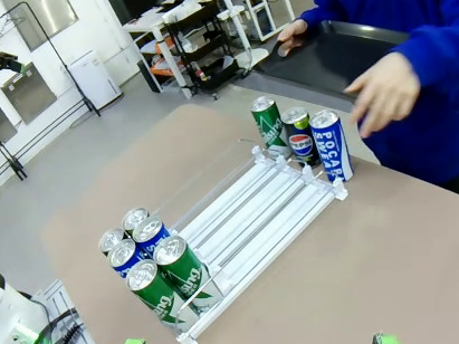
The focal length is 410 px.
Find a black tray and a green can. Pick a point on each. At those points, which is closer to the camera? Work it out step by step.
Black tray: pixel (334, 56), depth ≈ 83.4 cm
Green can: pixel (178, 263), depth ≈ 54.1 cm
Depths: 54.1 < 83.4
Answer: green can
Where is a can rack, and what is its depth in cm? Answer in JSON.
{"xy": [265, 202], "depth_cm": 76.0}
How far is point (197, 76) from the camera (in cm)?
309.5
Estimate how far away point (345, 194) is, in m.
0.704
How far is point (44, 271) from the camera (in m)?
2.385
